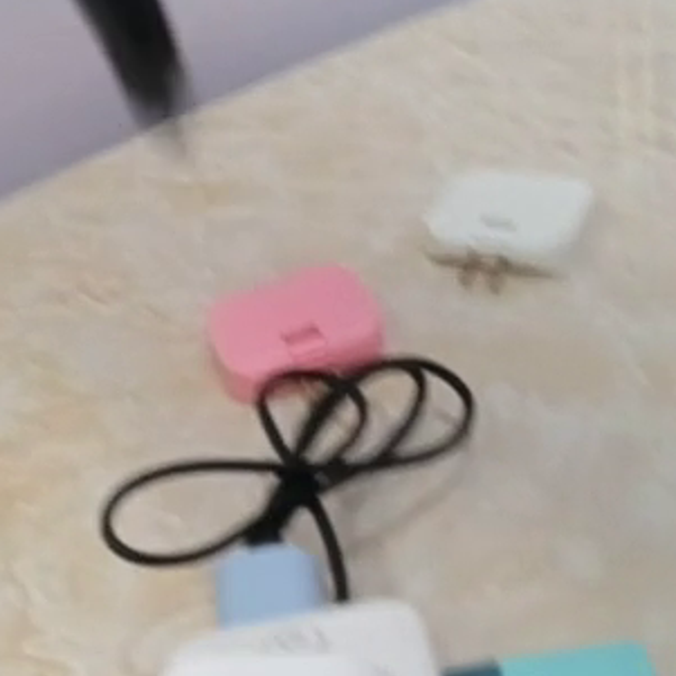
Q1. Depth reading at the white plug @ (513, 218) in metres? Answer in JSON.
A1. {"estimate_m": 0.467}

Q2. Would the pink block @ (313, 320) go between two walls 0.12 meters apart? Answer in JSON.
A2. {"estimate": true}

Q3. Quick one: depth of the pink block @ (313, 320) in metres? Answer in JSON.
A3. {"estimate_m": 0.444}

